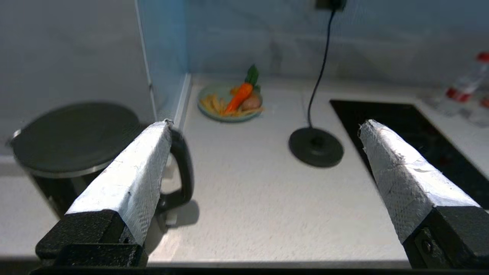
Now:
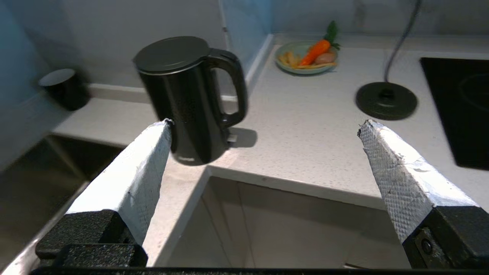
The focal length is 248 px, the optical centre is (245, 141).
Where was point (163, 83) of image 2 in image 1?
[72, 185]
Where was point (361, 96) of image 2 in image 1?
[294, 145]
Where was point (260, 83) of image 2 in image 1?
[186, 135]
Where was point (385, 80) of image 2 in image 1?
[309, 125]
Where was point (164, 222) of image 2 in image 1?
out of view
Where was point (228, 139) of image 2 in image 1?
[167, 221]
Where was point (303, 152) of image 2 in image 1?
[256, 220]
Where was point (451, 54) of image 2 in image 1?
[350, 96]
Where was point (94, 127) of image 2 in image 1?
out of view
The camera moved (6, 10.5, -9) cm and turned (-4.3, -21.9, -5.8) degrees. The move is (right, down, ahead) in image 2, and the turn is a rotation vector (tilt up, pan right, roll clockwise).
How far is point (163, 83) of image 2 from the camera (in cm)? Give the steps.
Same point in image 1: (72, 185)
Lens distortion: small
Without the rotation = (72, 185) rotated by (4.3, 21.9, 5.8) degrees = (186, 150)
Parallax in y = 150 - 83 = 67 px
Pixels from centre = 150 - 141 = 9 px
Depth = (focal length · move down - pixels from centre · move ahead) / parallax = (248 · 10.5 - 9 · (-9)) / 67 = (2604 - (-81)) / 67 = 2685 / 67 = 40.1 cm
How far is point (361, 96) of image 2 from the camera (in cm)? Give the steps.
Same point in image 1: (294, 145)
Lens distortion: small
Without the rotation = (294, 145) rotated by (4.3, 21.9, 5.8) degrees = (407, 136)
Parallax in x = 407 - 361 = 46 px
Pixels from centre = 407 - 245 = 162 px
Depth = (focal length · move right - pixels from centre · move ahead) / parallax = (248 · 6 - 162 · (-9)) / 46 = (1488 - (-1458)) / 46 = 2946 / 46 = 64.0 cm
